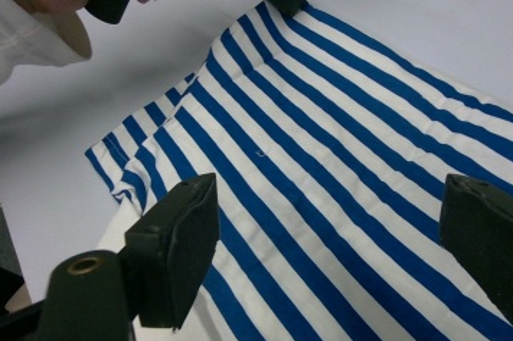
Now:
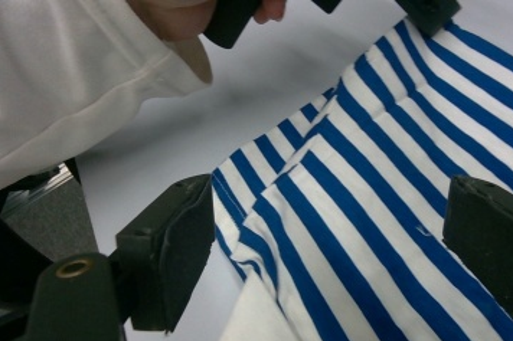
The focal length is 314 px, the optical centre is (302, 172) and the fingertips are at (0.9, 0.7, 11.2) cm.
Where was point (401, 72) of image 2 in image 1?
[259, 44]
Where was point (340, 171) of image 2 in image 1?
[201, 118]
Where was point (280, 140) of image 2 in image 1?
[165, 104]
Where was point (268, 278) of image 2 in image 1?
[136, 200]
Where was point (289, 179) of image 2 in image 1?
[164, 130]
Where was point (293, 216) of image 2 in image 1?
[163, 157]
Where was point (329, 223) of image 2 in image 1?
[188, 156]
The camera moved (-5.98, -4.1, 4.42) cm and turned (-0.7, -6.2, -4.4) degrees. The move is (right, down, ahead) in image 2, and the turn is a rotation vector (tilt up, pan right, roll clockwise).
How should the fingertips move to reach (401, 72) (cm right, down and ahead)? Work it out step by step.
Match in image 1: (259, 44)
Lens distortion: small
Without the rotation = (259, 44) rotated by (0.7, 6.2, 4.4) degrees = (303, 39)
Shift in x = 303 - 401 = -98 px
Pixels from centre = 303 - 302 = 1 px
Depth = (focal length * move right - pixels from centre * move ahead) / shift = (314 * (-5.98) - 1 * 4.42) / (-98) = (-1877.72 - 4.42) / (-98) = -1882.14 / (-98) = 19.2 cm
Right of the camera = (x - centre x) * depth / focal length = (401 - 302) * 19.2 / 314 = 6.1 cm
Down from the camera = (y - centre y) * depth / focal length = (72 - 172) * 19.2 / 314 = -6.1 cm
Offset = (right, down, depth) - fingertips = (6.1, -6.1, 19.2) - (0.9, 0.7, 11.2) = (5.2, -6.8, 8.0) cm
Between the fingers? no
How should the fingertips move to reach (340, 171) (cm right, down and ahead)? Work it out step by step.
Match in image 1: (201, 118)
Lens distortion: small
Without the rotation = (201, 118) rotated by (0.7, 6.2, 4.4) degrees = (242, 109)
Shift in x = 242 - 340 = -98 px
Pixels from centre = 242 - 302 = -60 px
Depth = (focal length * move right - pixels from centre * move ahead) / shift = (314 * (-5.98) - (-60) * 4.42) / (-98) = (-1877.72 - (-265.2)) / (-98) = -1612.52 / (-98) = 16.5 cm
Right of the camera = (x - centre x) * depth / focal length = (340 - 302) * 16.5 / 314 = 2.0 cm
Down from the camera = (y - centre y) * depth / focal length = (171 - 172) * 16.5 / 314 = -0.1 cm
Offset = (right, down, depth) - fingertips = (2.0, -0.1, 16.5) - (0.9, 0.7, 11.2) = (1.1, -0.8, 5.3) cm
Between the fingers? no
